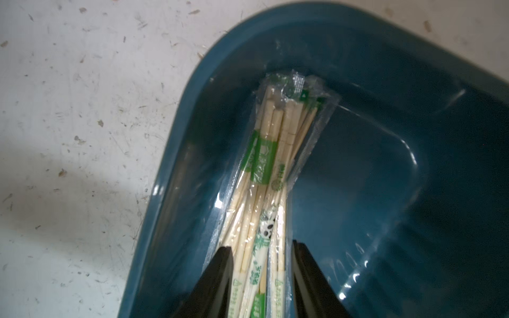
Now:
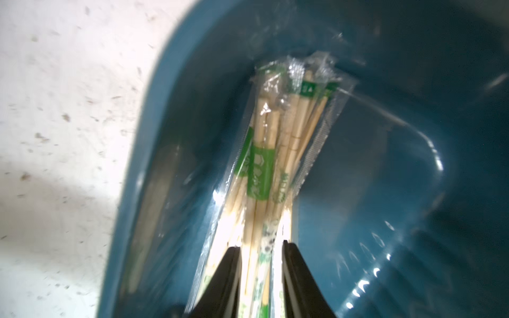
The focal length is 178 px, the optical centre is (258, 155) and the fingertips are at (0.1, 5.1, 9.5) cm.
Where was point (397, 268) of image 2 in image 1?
[384, 258]
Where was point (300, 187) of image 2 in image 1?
[293, 183]
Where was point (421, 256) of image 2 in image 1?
[404, 247]
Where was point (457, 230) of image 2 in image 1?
[431, 221]
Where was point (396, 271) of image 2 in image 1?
[384, 261]
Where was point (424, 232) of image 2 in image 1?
[406, 224]
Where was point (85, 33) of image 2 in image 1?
[121, 56]
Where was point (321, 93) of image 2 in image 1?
[312, 104]
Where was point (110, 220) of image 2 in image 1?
[130, 212]
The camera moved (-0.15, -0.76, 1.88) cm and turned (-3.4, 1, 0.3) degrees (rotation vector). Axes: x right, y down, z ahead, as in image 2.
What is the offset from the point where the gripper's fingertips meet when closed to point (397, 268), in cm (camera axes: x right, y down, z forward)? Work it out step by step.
Match in image 1: (384, 258)
Lens distortion: small
Without the rotation = (384, 258) rotated by (3.4, -1, -0.3) degrees = (376, 243)
Disparity in y = 243 - 268 = -25 px
Pixels from centre = 243 - 155 = 88 px
Depth = (focal length * move down - pixels from centre * move ahead) / disparity = (178 * (-0.76) - 88 * 1.88) / (-25) = (-135.28 - 165.44) / (-25) = -300.72 / (-25) = 12.0 cm
Right of the camera ≈ 9.4 cm
Down from the camera ≈ 7.1 cm
From the fingertips = (right, down, depth) - fingertips = (9.4, 7.1, 12.0) - (0.1, 5.1, 9.5) = (9.3, 2.0, 2.5) cm
Between the fingers? no
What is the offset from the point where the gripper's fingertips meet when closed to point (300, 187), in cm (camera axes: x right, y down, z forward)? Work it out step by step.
Match in image 1: (293, 183)
Lens distortion: small
Without the rotation = (293, 183) rotated by (3.4, -1, -0.3) degrees = (290, 172)
Disparity in y = 172 - 187 = -15 px
Pixels from centre = 172 - 155 = 17 px
Depth = (focal length * move down - pixels from centre * move ahead) / disparity = (178 * (-0.76) - 17 * 1.88) / (-15) = (-135.28 - 31.96) / (-15) = -167.24 / (-15) = 11.1 cm
Right of the camera ≈ 2.6 cm
Down from the camera ≈ 1.8 cm
From the fingertips = (right, down, depth) - fingertips = (2.6, 1.8, 11.1) - (0.1, 5.1, 9.5) = (2.5, -3.3, 1.6) cm
Between the fingers? no
